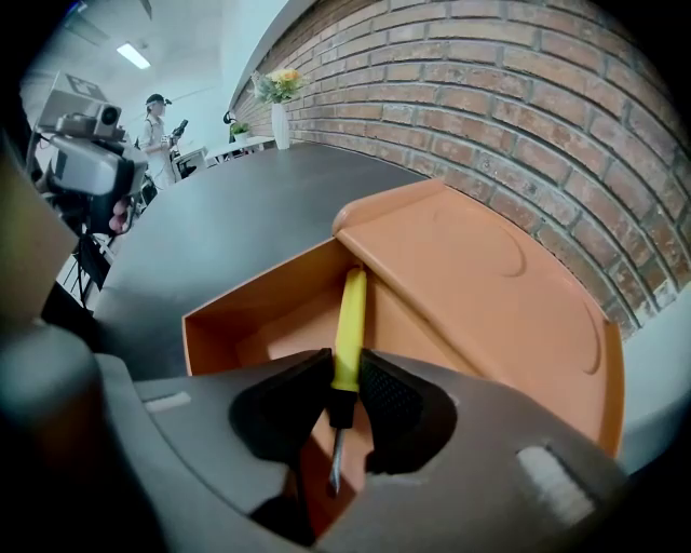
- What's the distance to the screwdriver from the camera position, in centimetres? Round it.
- Around 12 cm
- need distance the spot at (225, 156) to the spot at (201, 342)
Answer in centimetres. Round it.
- Around 176 cm
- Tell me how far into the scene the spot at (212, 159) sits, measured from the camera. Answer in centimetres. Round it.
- Around 101 cm
